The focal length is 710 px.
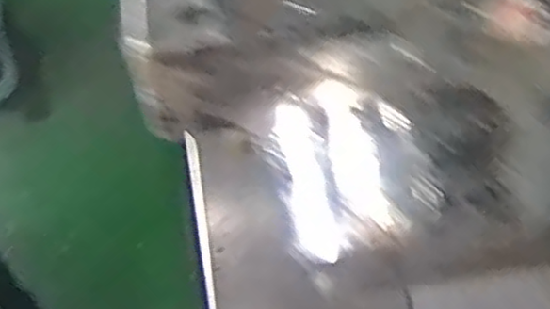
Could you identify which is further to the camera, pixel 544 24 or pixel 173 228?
pixel 173 228

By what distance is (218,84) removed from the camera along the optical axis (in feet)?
0.907

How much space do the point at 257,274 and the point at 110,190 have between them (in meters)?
0.215

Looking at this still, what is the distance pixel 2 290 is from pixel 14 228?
0.258 ft

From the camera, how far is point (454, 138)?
0.259 metres

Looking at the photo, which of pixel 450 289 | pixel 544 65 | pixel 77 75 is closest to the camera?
pixel 544 65

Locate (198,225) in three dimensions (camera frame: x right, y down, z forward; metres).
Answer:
(-0.097, 0.090, 0.894)

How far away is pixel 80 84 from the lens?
0.939m

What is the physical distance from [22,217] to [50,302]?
114 mm

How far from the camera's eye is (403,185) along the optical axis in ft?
0.849

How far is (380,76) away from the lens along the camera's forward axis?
0.267 metres

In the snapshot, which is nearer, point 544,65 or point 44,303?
point 544,65

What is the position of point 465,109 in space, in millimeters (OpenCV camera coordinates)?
(69, -16, 261)

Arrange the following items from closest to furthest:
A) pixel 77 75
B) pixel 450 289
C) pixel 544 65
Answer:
pixel 544 65, pixel 450 289, pixel 77 75

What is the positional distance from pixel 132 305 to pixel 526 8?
0.717 metres

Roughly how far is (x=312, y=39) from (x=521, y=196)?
0.095m

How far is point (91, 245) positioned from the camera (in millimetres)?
897

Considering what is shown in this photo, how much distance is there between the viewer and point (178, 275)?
2.912 ft

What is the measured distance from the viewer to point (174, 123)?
0.327 meters

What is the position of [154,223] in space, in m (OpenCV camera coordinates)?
(-0.152, 0.088, 0.897)

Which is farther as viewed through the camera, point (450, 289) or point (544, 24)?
point (450, 289)

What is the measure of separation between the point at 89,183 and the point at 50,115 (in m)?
0.108

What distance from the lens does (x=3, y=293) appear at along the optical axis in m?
0.882
